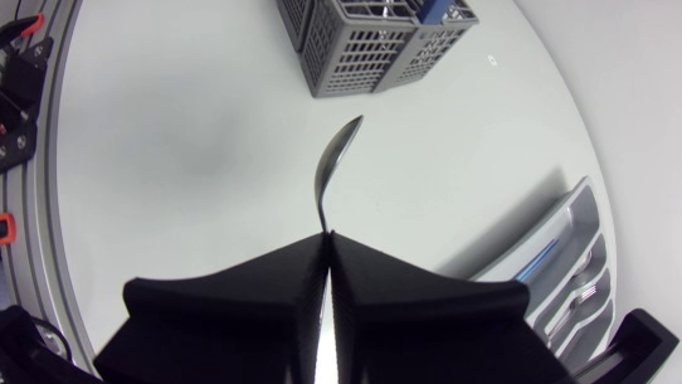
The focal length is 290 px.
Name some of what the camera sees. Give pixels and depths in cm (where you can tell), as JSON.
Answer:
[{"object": "spoon", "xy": [332, 166]}, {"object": "basket", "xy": [361, 22], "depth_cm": 17.2}, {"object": "organizer", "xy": [573, 267]}]

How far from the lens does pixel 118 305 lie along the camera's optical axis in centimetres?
18.8

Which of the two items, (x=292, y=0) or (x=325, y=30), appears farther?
(x=292, y=0)

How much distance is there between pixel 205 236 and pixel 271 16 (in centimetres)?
25.9

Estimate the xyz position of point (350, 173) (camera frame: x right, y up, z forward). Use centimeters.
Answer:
(0.9, 1.8, 27.5)

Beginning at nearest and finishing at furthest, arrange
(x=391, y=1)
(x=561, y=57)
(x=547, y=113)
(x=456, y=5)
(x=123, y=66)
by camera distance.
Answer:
(x=391, y=1)
(x=456, y=5)
(x=123, y=66)
(x=547, y=113)
(x=561, y=57)

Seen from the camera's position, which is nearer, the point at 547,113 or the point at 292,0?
the point at 292,0

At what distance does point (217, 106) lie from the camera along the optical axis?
0.825ft

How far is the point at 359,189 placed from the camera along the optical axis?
10.77 inches

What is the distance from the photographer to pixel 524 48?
432mm

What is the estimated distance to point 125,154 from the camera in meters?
0.217

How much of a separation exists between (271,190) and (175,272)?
115 millimetres

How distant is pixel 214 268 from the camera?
0.732 ft

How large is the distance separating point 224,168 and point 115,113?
0.141 meters

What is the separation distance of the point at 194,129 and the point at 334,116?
0.458ft

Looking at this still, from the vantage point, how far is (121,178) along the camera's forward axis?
212 millimetres

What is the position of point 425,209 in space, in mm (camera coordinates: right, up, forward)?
(88, -19, 288)

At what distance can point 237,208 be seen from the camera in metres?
0.239
